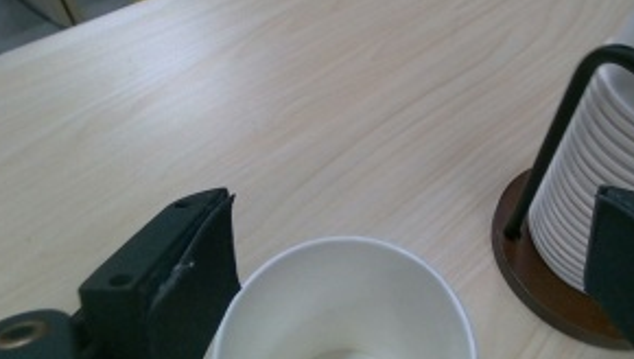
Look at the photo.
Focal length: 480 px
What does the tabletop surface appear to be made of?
Light wood or wood-look laminate
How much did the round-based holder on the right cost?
I can't tell its price from the photo.
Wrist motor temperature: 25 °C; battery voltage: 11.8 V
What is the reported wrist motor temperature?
25 °C
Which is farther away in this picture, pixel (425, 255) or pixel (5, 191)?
Pixel (5, 191).
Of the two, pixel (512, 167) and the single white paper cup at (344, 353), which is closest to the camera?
The single white paper cup at (344, 353).
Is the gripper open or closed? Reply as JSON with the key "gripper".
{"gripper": "open"}
